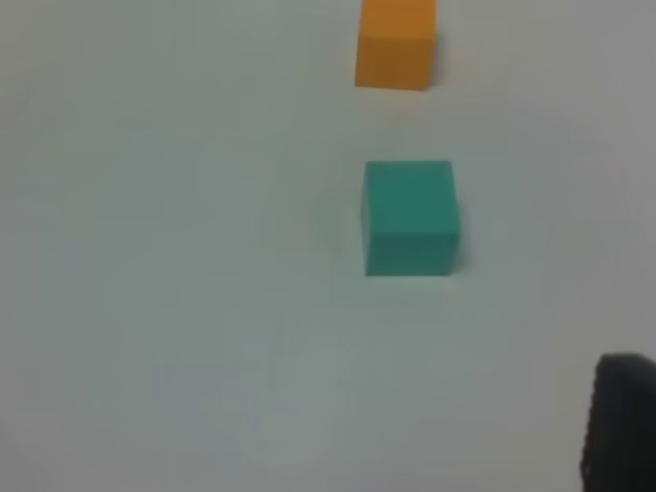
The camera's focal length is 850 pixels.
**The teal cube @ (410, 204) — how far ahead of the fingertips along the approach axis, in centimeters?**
Around 25.4 cm

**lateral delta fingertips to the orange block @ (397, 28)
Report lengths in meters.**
Right 0.090 m

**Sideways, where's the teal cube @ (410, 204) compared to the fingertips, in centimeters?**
Right 8.1 cm

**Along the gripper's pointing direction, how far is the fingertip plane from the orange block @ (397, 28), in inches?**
Around 13.8 in

